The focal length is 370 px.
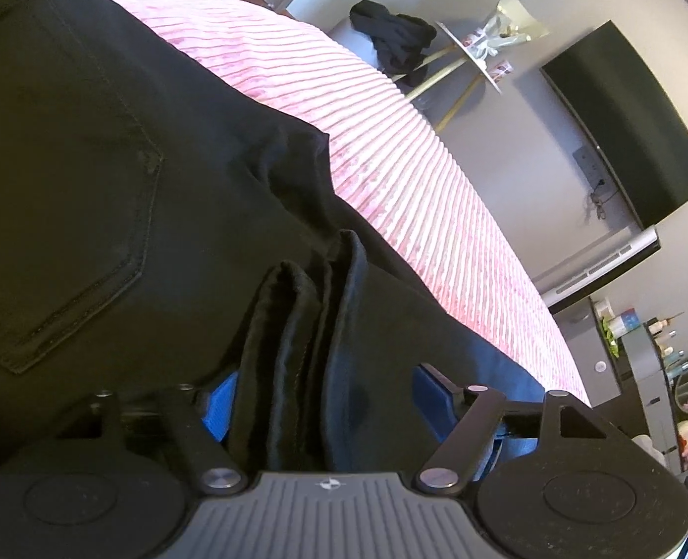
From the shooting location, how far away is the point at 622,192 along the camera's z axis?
4.629 feet

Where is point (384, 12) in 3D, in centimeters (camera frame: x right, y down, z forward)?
(22.8, -141.5, 158.7)

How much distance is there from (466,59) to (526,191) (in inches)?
29.41

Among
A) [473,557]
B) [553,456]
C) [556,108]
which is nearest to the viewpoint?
[473,557]

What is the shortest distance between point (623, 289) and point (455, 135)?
1.222m

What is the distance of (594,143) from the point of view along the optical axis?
1.437m

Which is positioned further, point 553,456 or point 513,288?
point 513,288

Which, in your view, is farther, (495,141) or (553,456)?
(495,141)

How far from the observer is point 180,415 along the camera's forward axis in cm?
8.1

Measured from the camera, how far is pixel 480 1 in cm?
152.6

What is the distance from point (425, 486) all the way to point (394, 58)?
6.498 feet

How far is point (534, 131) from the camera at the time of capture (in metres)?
1.647

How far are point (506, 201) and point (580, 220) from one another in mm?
422

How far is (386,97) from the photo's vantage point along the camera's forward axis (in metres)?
0.593

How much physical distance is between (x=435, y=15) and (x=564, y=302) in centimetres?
169.3

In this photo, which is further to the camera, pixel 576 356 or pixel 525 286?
pixel 576 356

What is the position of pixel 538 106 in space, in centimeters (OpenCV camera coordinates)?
(102.1, -90.1, 159.5)

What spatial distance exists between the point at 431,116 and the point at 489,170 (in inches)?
16.94

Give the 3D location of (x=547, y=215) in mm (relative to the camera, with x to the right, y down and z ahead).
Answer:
(1067, -336, 1720)

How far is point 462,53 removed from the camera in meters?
1.534

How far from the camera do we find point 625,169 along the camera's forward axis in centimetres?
136.3

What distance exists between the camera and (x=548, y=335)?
61.2 cm

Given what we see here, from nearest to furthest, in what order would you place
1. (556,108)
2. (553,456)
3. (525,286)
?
(553,456), (525,286), (556,108)
